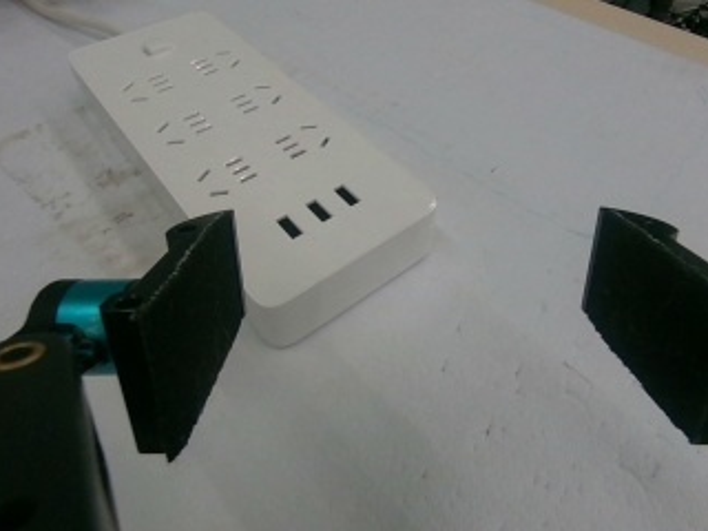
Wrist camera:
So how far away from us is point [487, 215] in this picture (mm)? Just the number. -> 231
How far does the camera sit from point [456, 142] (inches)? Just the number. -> 10.4
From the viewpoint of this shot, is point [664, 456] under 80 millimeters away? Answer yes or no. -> no
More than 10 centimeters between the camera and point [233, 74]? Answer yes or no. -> yes
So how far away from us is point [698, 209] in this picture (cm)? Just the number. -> 23.1
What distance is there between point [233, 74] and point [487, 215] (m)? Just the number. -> 0.151
